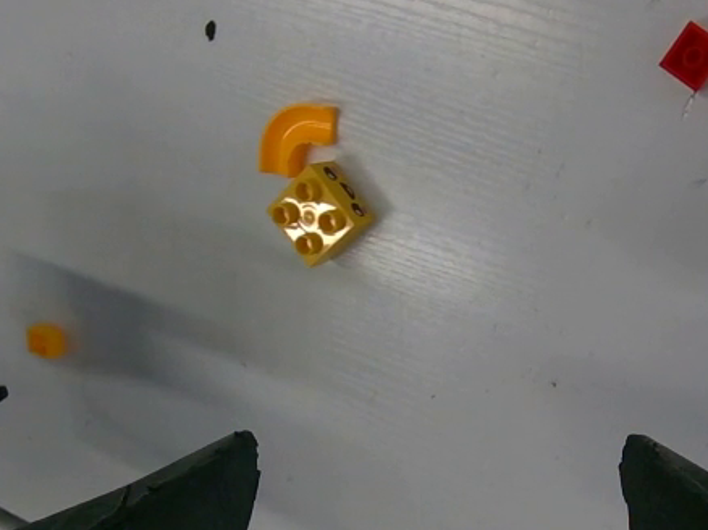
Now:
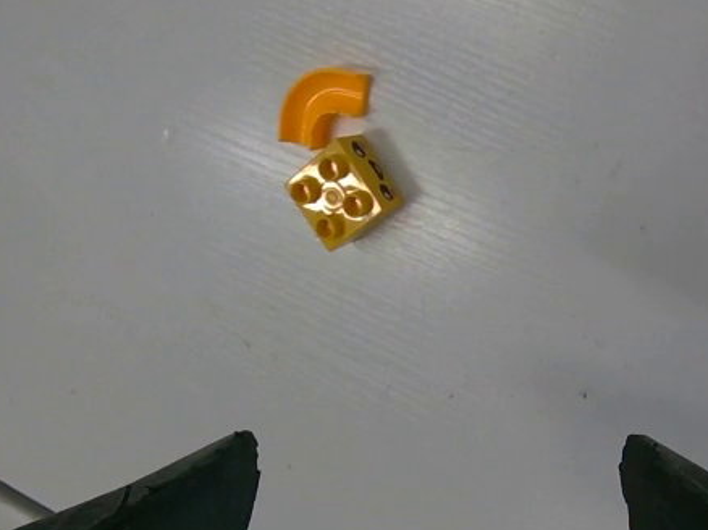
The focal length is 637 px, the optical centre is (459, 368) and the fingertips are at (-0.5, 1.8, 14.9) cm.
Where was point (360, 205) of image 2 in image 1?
[334, 223]
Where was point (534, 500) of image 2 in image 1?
[522, 492]
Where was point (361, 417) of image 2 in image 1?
[351, 424]
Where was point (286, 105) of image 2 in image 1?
[265, 139]
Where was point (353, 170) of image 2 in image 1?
[326, 192]
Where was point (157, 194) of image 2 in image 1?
[153, 229]
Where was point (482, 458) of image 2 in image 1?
[468, 454]
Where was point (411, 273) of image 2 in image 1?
[386, 284]
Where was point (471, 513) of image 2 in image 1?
[462, 510]
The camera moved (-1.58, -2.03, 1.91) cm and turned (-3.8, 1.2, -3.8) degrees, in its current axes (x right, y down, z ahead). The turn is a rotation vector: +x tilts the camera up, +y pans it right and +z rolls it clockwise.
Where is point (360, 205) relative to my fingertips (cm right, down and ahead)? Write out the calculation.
In image 1: (334, 223)
Lens distortion: small
With the camera's turn undone = (334, 223) rotated by (3.8, -1.2, 3.8) degrees = (329, 168)
Disparity in y = 168 - 205 = -37 px
Pixels from centre = 168 - 368 = -200 px
Depth = (focal length * move down - pixels from centre * move ahead) / disparity = (637 * (-2.03) - (-200) * 1.91) / (-37) = (-1293.11 - (-382)) / (-37) = -911.11 / (-37) = 24.6 cm
Right of the camera = (x - centre x) * depth / focal length = (360 - 459) * 24.6 / 637 = -3.8 cm
Down from the camera = (y - centre y) * depth / focal length = (205 - 368) * 24.6 / 637 = -6.3 cm
Offset = (right, down, depth) - fingertips = (-3.8, -6.3, 24.6) - (-0.5, 1.8, 14.9) = (-3.3, -8.1, 9.7) cm
Would the fingertips close on that exact spot? no
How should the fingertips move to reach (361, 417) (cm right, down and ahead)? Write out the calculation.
In image 1: (351, 424)
Lens distortion: small
With the camera's turn undone = (351, 424) rotated by (3.8, -1.2, 3.8) degrees = (336, 374)
Disparity in y = 374 - 417 = -43 px
Pixels from centre = 374 - 368 = 6 px
Depth = (focal length * move down - pixels from centre * move ahead) / disparity = (637 * (-2.03) - 6 * 1.91) / (-43) = (-1293.11 - 11.46) / (-43) = -1304.57 / (-43) = 30.3 cm
Right of the camera = (x - centre x) * depth / focal length = (361 - 459) * 30.3 / 637 = -4.7 cm
Down from the camera = (y - centre y) * depth / focal length = (417 - 368) * 30.3 / 637 = 2.3 cm
Offset = (right, down, depth) - fingertips = (-4.7, 2.3, 30.3) - (-0.5, 1.8, 14.9) = (-4.2, 0.5, 15.4) cm
Would the fingertips close on that exact spot? no
